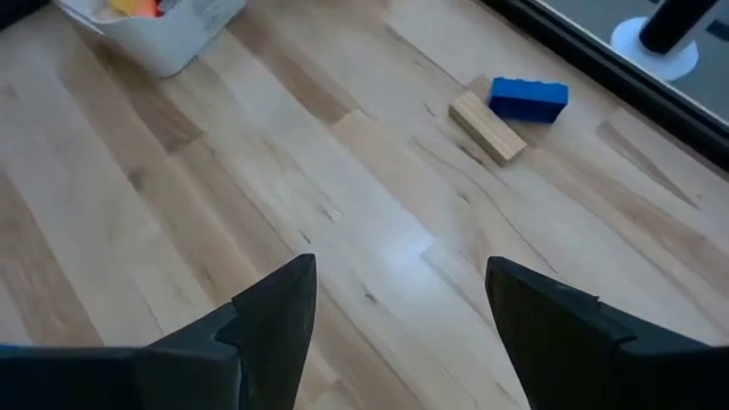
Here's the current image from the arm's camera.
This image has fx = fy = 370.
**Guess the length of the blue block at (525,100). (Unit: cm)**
Around 6.5 centimetres, longest side.

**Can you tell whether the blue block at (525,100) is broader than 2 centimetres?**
yes

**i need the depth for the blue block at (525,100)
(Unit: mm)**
Approximately 322 millimetres.

